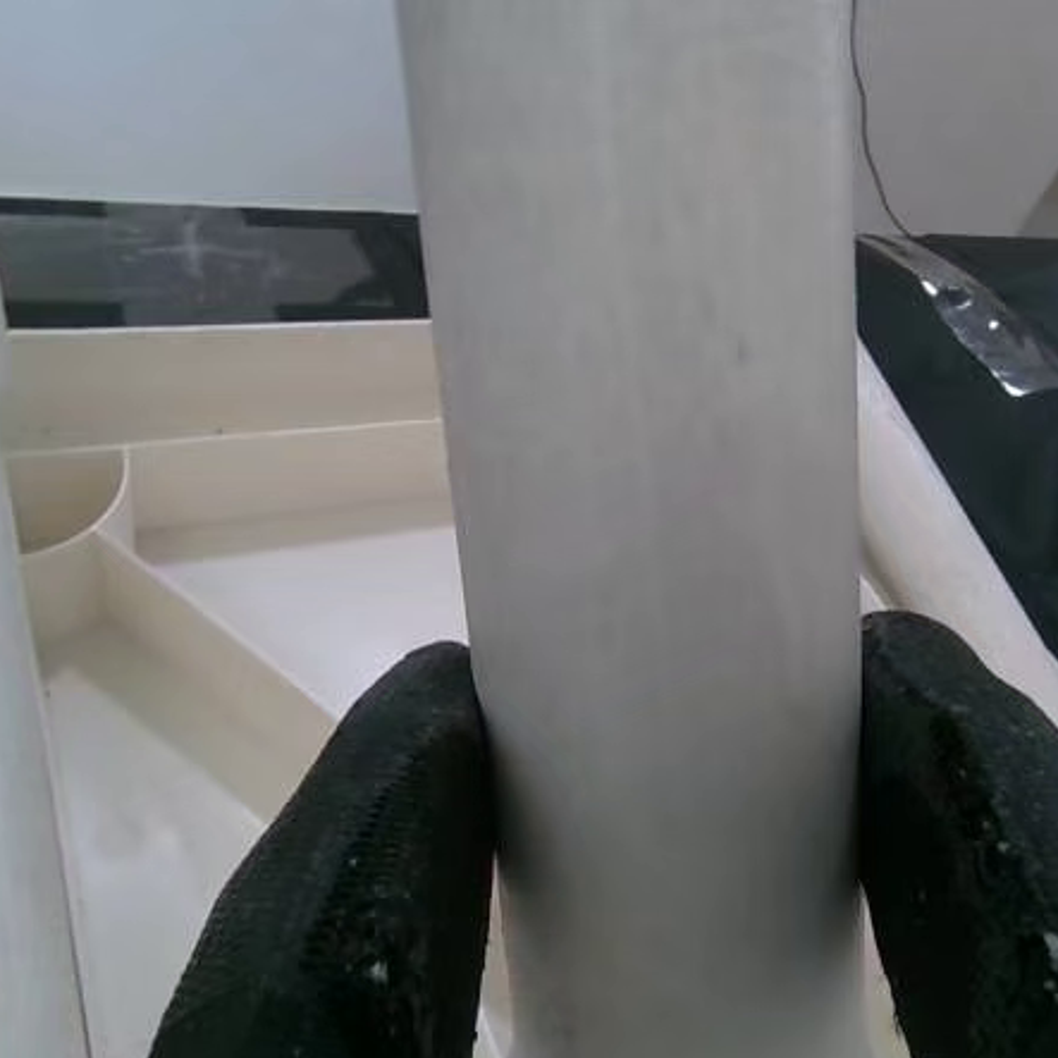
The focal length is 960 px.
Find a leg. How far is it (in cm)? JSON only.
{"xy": [646, 478], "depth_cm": 7.2}
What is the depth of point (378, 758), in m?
0.074
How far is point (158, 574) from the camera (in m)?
0.239
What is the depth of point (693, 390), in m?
0.072
